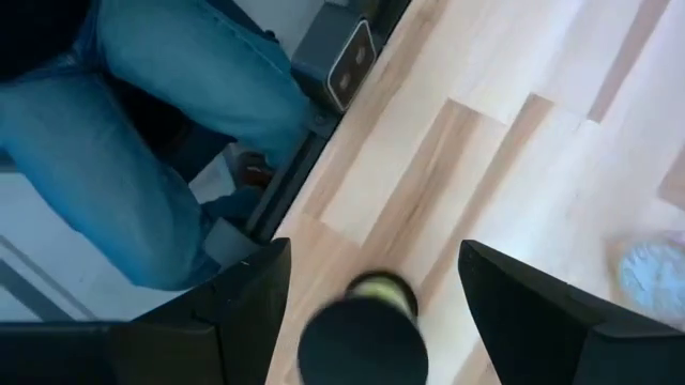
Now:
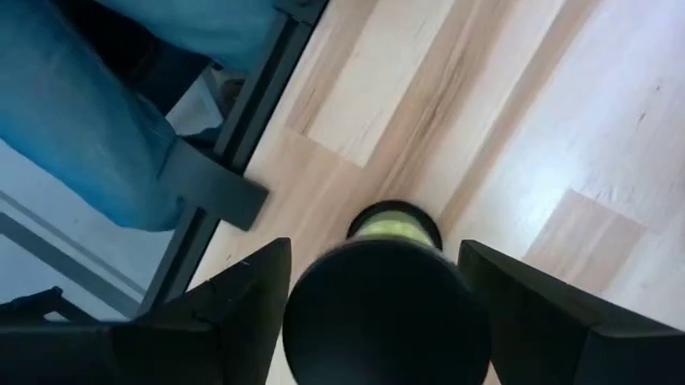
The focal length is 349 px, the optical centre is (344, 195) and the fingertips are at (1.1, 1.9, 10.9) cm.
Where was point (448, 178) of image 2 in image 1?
[427, 257]
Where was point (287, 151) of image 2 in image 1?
[303, 231]
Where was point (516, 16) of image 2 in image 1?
[474, 141]
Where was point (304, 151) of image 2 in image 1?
[316, 232]
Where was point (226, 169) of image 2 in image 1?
[254, 242]
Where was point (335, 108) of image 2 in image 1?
[342, 200]
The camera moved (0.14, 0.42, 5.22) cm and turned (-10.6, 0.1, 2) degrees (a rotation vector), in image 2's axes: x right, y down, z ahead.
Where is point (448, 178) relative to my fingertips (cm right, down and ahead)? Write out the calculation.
Match in image 1: (427, 257)
Lens distortion: small
Corrected for the turn = (427, 257) rotated by (10.6, -0.1, -2) degrees = (426, 189)
Parallax in x = 426 - 448 = -22 px
Pixels from centre = 426 - 344 = 82 px
Depth = (focal length × move right - pixels from centre × move ahead) / parallax = (349 × 0.14 - 82 × 5.22) / (-22) = (48.86 - 428.04) / (-22) = -379.18 / (-22) = 17.2 cm
Right of the camera = (x - centre x) × depth / focal length = (448 - 344) × 17.2 / 349 = 5.1 cm
Down from the camera = (y - centre y) × depth / focal length = (178 - 195) × 17.2 / 349 = -0.8 cm
Offset = (right, down, depth) - fingertips = (5.1, -0.8, 17.2) - (1.1, 1.9, 10.9) = (4.0, -2.7, 6.3) cm
Is that point where the fingertips would close? no
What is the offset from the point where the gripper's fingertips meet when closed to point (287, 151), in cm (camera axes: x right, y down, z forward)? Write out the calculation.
Match in image 1: (303, 231)
Lens distortion: small
Corrected for the turn = (303, 231) rotated by (10.6, -0.1, -2) degrees = (303, 168)
Parallax in y = 168 - 151 = 17 px
Pixels from centre = 168 - 195 = -27 px
Depth = (focal length × move down - pixels from centre × move ahead) / parallax = (349 × 0.42 - (-27) × 5.22) / 17 = (146.58 - (-140.94)) / 17 = 287.52 / 17 = 16.9 cm
Right of the camera = (x - centre x) × depth / focal length = (287 - 344) × 16.9 / 349 = -2.8 cm
Down from the camera = (y - centre y) × depth / focal length = (151 - 195) × 16.9 / 349 = -2.1 cm
Offset = (right, down, depth) - fingertips = (-2.8, -2.1, 16.9) - (1.1, 1.9, 10.9) = (-3.9, -4.0, 6.0) cm
Is that point where the fingertips would close? no
